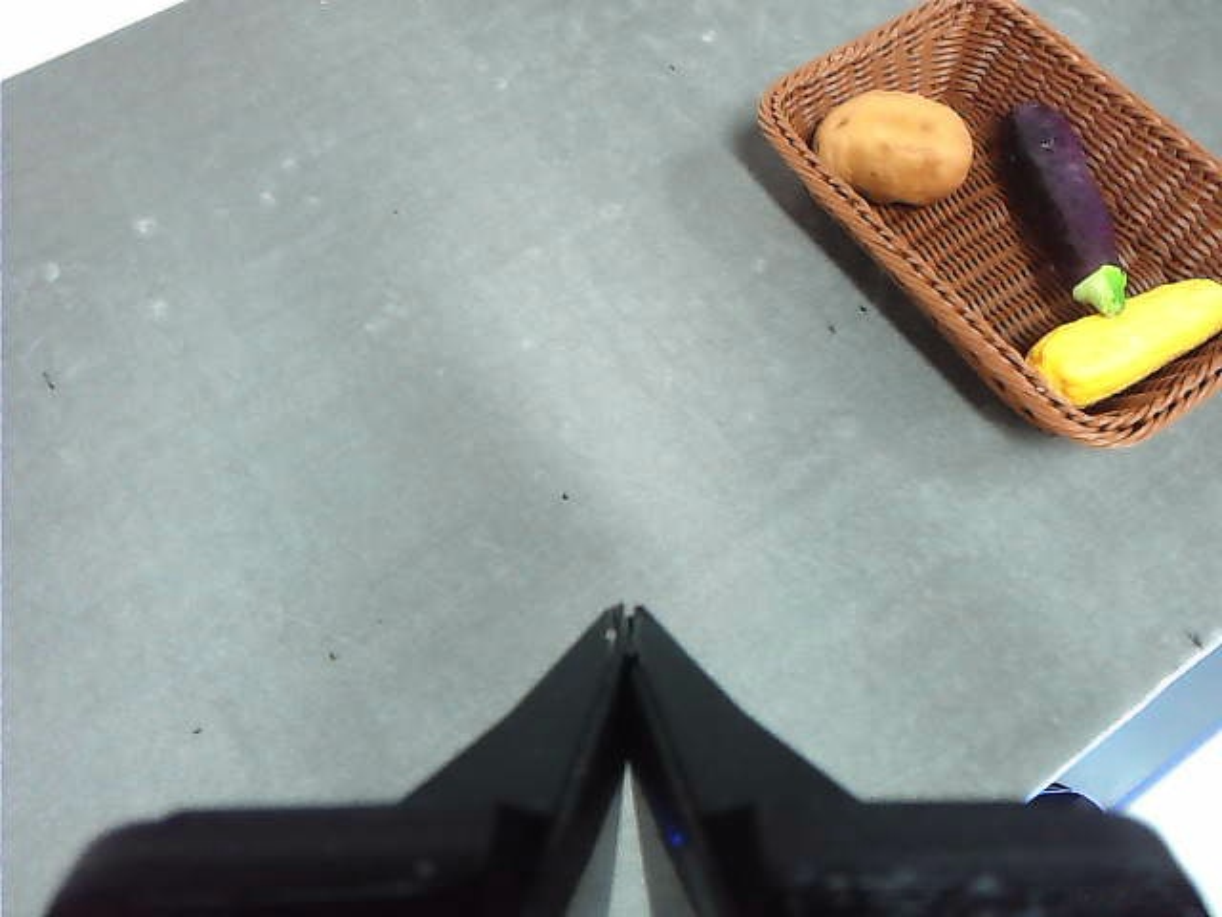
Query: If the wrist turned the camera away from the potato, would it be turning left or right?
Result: left
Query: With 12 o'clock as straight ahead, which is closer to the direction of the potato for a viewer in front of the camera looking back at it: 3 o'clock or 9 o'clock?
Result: 9 o'clock
